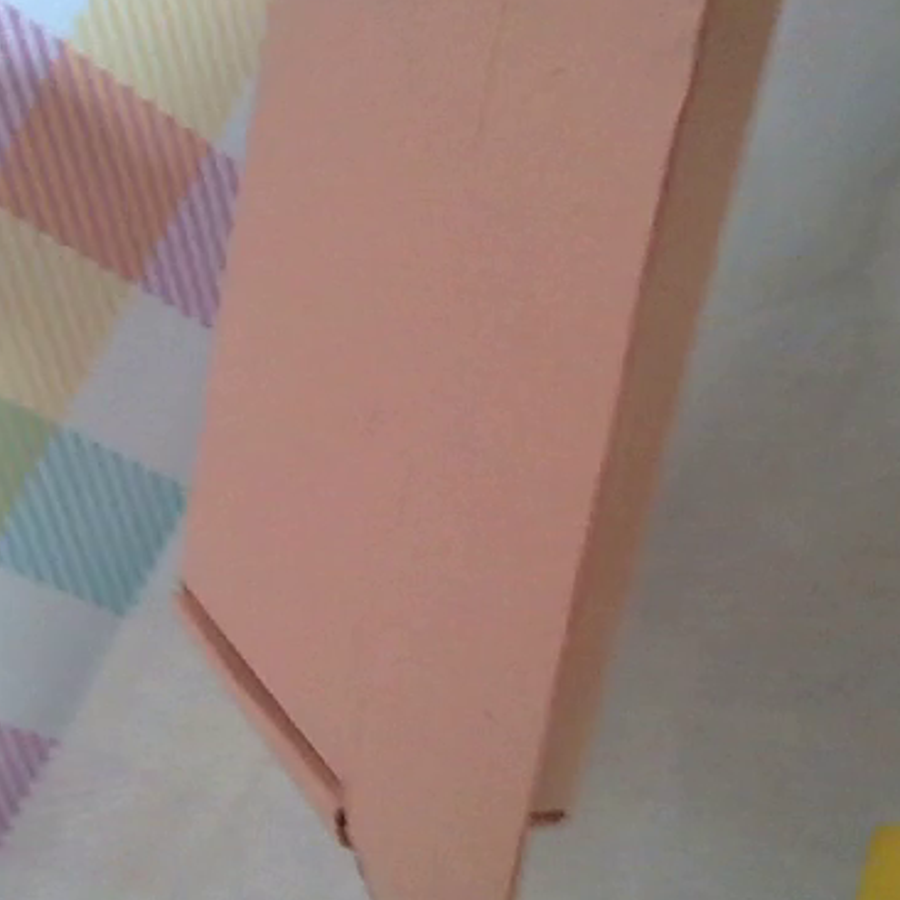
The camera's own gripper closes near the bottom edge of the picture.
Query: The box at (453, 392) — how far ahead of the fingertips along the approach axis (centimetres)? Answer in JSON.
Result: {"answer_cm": 4.7}
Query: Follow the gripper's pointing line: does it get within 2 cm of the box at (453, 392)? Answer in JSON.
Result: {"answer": false}
